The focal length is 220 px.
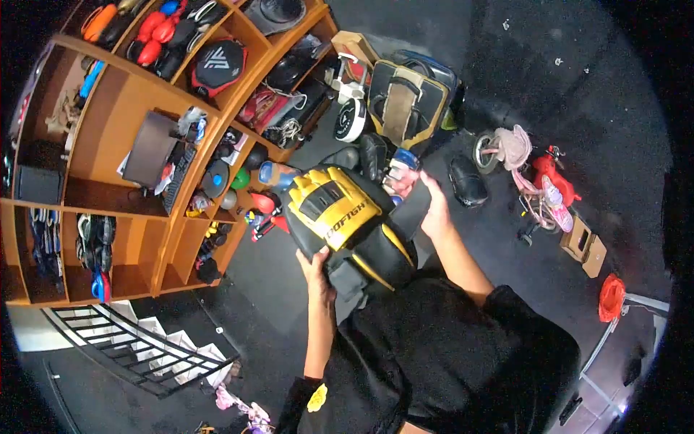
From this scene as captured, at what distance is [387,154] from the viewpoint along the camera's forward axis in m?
1.368

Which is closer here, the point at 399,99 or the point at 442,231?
the point at 442,231

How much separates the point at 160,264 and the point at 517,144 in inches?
83.04

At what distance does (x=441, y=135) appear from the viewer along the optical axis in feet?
4.653

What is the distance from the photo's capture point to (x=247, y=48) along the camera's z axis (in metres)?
0.884

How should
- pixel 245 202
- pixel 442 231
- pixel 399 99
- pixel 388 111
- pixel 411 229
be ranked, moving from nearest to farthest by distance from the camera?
1. pixel 442 231
2. pixel 411 229
3. pixel 399 99
4. pixel 388 111
5. pixel 245 202

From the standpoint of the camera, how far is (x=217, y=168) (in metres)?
1.433

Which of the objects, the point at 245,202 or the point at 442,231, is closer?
the point at 442,231

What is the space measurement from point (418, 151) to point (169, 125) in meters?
1.613

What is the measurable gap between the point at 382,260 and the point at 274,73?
150.9 centimetres

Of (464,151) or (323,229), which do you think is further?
(464,151)

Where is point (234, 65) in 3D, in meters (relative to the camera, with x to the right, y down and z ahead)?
(-0.583, -0.887, 0.911)

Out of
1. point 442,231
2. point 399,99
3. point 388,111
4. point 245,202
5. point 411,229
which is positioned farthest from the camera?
point 245,202

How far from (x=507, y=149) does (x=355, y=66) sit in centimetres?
122.6

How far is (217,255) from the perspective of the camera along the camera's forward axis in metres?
1.791

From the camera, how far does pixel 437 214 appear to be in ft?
1.387

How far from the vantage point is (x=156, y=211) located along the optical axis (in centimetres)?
108.9

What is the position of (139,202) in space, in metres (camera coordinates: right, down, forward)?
(-1.410, -0.149, 1.102)

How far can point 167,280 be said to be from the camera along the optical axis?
4.331 feet

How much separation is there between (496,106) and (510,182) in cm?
48.4

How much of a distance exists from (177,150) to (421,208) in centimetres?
136.5

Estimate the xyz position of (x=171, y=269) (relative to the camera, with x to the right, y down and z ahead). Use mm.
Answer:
(-1307, 356, 1353)

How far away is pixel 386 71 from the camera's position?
1026mm
